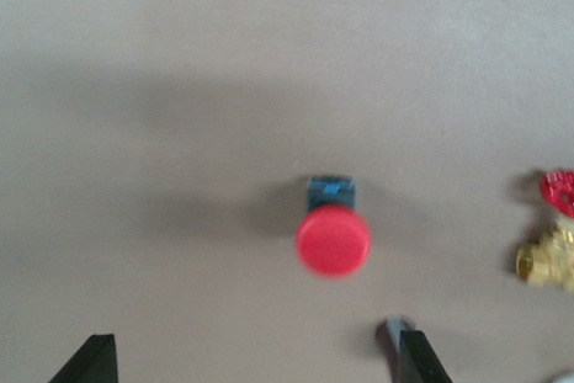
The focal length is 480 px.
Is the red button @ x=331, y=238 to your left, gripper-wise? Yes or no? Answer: no
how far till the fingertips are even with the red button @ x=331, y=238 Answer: 81 mm more.
